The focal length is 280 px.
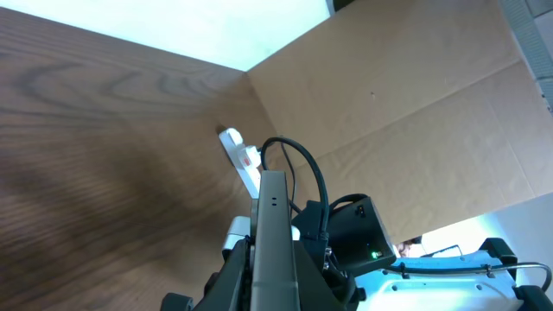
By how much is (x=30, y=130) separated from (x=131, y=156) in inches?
4.78

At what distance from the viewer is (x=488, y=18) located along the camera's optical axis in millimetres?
812

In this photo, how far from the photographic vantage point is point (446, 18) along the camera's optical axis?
841mm

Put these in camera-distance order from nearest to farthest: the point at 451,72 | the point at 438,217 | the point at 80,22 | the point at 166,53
the point at 80,22
the point at 166,53
the point at 451,72
the point at 438,217

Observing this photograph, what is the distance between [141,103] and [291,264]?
47.2 centimetres

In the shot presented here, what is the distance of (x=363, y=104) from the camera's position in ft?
3.144

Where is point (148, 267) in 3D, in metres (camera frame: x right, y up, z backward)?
(-0.160, -0.137, -0.342)

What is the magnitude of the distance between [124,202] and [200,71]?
0.467m

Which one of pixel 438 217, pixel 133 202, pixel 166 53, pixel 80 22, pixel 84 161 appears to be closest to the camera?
pixel 84 161

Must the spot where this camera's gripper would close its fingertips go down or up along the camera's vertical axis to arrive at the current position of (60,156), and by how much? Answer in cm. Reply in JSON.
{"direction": "up", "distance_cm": 3.3}

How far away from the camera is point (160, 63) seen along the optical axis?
57.6 centimetres

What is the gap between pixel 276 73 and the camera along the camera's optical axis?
1.025 meters

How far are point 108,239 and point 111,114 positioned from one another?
18.2cm

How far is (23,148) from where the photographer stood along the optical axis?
0.911 ft

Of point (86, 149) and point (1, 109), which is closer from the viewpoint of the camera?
point (1, 109)

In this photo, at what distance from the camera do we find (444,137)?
905 millimetres

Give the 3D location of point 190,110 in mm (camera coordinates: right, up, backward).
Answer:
(-188, 98, -597)

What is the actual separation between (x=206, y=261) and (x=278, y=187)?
0.376m

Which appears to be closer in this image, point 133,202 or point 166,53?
point 133,202

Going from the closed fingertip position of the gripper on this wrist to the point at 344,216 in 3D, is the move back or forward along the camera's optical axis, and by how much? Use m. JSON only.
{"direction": "forward", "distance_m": 0.165}

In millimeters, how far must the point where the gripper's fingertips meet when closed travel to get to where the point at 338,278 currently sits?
174

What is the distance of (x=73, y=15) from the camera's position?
397 mm

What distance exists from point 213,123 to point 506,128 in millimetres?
872

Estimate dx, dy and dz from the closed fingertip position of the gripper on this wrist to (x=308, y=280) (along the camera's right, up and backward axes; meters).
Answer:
(0.008, 0.004, 0.029)

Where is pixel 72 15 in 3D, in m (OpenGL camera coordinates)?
(-0.294, 0.199, -0.395)

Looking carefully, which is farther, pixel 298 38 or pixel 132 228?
pixel 298 38

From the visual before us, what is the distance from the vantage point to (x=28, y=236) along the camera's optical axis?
9.83 inches
